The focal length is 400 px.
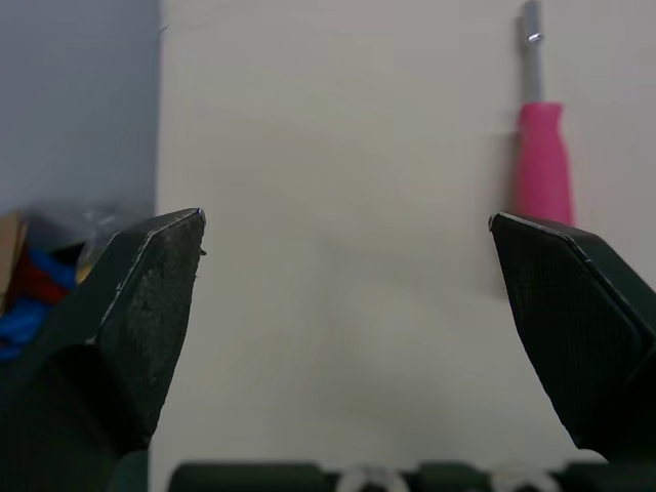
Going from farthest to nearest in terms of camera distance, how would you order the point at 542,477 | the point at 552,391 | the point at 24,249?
the point at 24,249
the point at 552,391
the point at 542,477

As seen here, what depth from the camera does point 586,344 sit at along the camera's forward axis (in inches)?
2.54

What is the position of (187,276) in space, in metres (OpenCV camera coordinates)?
(-0.031, 0.006, 0.086)

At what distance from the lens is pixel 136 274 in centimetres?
6.2

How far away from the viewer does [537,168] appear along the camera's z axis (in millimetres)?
177

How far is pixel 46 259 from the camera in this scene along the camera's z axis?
2.762 feet

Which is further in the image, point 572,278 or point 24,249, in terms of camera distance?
point 24,249

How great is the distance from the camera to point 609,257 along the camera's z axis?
66 mm

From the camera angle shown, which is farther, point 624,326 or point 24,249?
point 24,249

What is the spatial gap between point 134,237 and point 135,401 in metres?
0.027

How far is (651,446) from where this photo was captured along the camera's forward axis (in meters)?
0.055

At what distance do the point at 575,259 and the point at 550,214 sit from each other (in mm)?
109

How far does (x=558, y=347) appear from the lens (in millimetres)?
72

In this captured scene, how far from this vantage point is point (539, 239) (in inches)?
3.04

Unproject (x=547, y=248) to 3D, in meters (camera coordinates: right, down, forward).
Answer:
(0.041, 0.000, 0.074)

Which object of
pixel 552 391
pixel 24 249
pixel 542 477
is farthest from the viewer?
pixel 24 249

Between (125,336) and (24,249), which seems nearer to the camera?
(125,336)

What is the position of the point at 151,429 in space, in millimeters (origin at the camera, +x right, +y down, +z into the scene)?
(-30, 31, 66)

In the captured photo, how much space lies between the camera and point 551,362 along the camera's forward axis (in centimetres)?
7.3

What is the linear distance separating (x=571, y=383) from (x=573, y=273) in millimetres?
19

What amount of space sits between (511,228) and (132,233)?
7.8 cm
